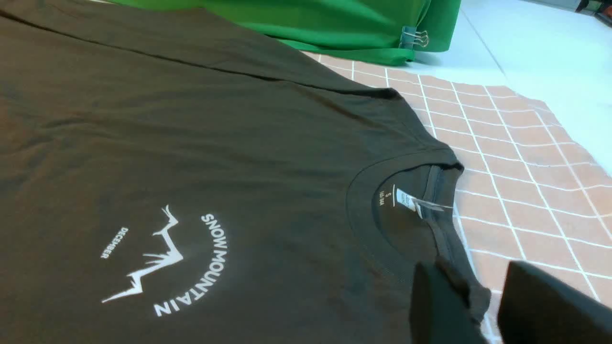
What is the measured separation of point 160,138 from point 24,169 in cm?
10.7

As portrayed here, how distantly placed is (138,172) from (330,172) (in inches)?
6.42

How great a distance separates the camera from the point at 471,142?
0.492m

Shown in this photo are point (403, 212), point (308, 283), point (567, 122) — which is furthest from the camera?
point (567, 122)

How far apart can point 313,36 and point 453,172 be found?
0.322 m

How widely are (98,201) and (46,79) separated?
0.675 feet

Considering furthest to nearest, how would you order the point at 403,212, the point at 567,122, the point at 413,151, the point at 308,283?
the point at 567,122
the point at 413,151
the point at 403,212
the point at 308,283

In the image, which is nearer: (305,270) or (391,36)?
(305,270)

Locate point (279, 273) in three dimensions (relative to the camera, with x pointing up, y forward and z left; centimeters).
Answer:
(-6.3, 29.1, 2.4)

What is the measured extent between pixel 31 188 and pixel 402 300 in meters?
0.273

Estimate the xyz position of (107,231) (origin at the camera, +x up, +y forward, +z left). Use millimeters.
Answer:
(-35, 295, 141)

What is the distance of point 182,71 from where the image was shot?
0.507 meters

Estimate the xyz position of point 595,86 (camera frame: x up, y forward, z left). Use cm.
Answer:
(15.5, 72.5, -46.8)

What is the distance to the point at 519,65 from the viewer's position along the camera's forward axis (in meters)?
0.748

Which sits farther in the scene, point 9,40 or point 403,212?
point 9,40

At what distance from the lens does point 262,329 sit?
0.254 m

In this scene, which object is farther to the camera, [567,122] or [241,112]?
[567,122]

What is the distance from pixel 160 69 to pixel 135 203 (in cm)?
23.3

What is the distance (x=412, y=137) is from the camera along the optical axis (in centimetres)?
47.5

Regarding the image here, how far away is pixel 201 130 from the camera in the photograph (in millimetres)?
414

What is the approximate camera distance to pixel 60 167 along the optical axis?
337mm

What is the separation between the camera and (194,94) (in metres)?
0.468

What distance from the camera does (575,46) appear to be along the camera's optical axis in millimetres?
924
